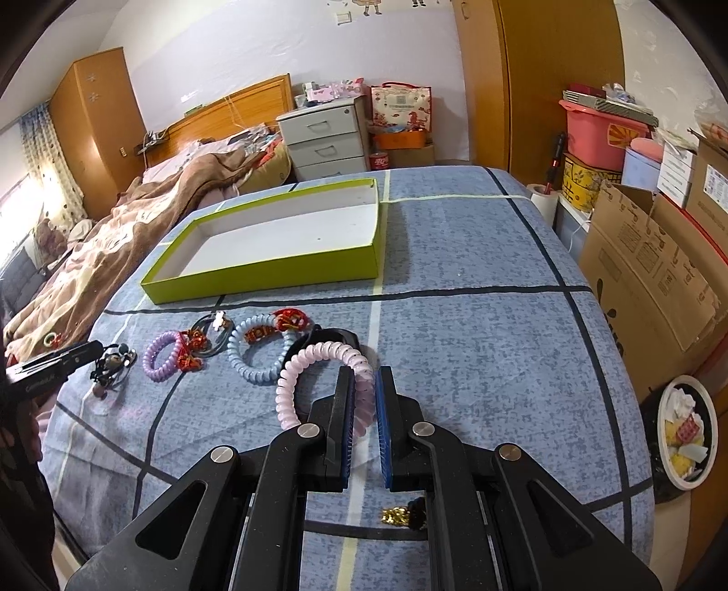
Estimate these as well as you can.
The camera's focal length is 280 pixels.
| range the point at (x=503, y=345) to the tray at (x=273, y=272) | 0.188 metres |
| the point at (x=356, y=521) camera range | 0.109 metres |
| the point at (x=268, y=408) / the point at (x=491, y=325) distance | 0.157 metres |
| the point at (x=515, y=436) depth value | 0.123 metres |
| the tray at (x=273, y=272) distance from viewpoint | 0.230 metres |
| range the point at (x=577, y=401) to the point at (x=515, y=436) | 0.048 metres |
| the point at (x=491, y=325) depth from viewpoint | 0.176 metres |
